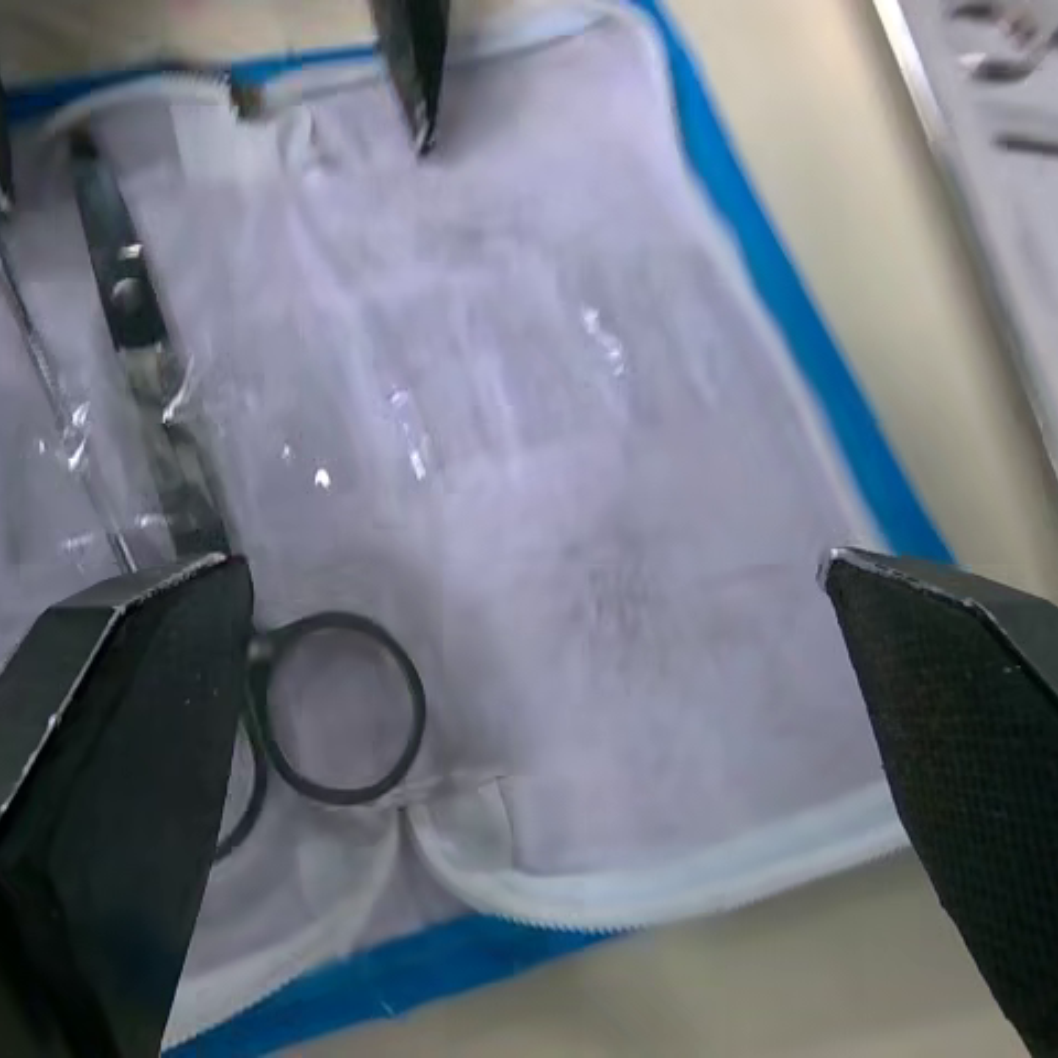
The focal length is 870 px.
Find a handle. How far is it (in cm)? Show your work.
Pixel: (274, 649)
Edge pixels: (309, 619), (370, 801)
Apparent size = sqrt((370 - 309)**2 + (801 - 619)**2) = 192 px
True size ~ 2.7 cm
Distance from the camera = focal length * true size / apparent size = 870 * 2.7 / 192 = 12.2 cm
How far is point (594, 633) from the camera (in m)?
0.129
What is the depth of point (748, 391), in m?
0.148
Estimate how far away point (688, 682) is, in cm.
12.7
